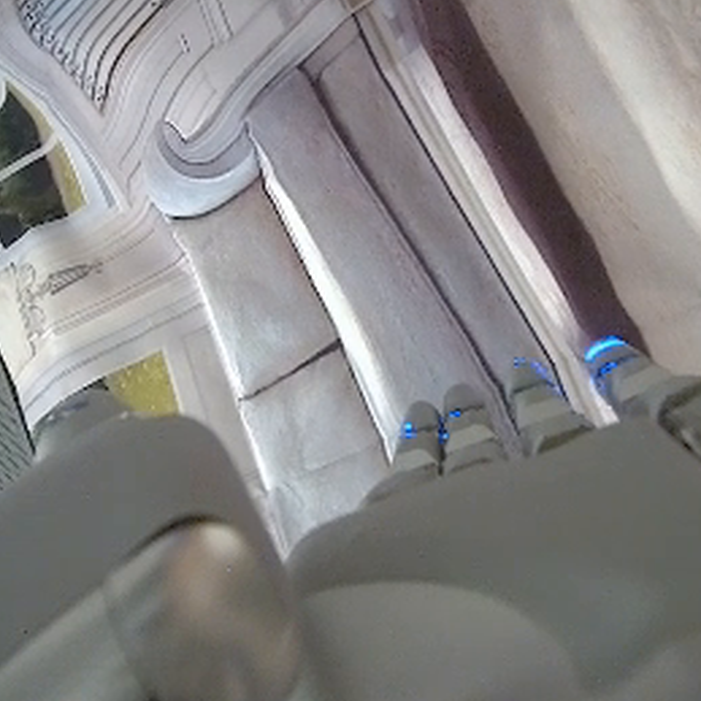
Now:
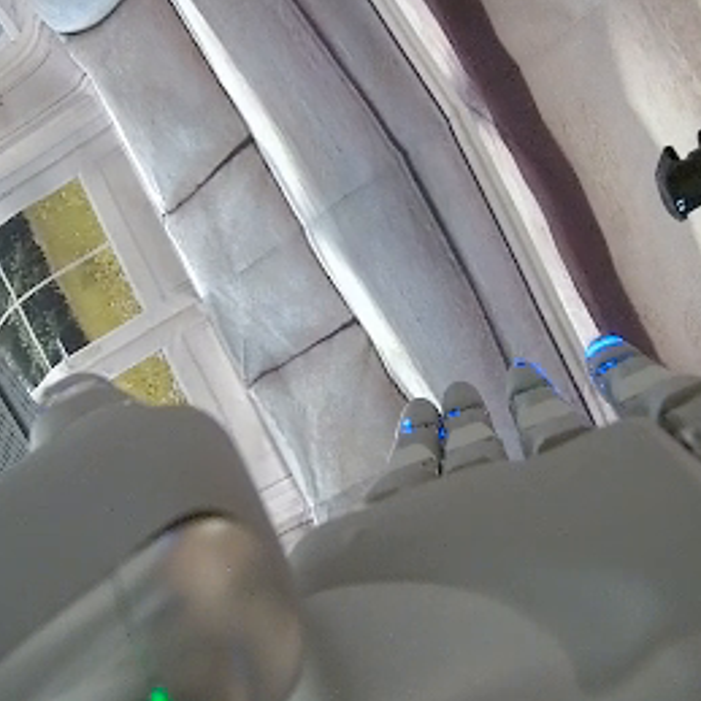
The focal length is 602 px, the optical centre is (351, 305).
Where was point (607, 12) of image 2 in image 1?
out of view
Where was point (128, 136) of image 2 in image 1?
[217, 318]
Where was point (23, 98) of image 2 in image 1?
[122, 268]
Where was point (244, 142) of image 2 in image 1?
[332, 345]
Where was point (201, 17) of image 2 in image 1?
[305, 228]
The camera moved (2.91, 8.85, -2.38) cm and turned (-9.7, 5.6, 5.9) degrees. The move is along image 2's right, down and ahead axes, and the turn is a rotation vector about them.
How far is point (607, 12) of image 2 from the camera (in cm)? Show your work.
Same point in image 1: out of view, so can't triangulate
Depth by eye ≈ 40.3 cm
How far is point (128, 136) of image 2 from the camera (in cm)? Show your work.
Same point in image 1: (217, 318)
Lens distortion: small, but non-square pixels can throw off triangulation
Depth by eye ≈ 63.5 cm
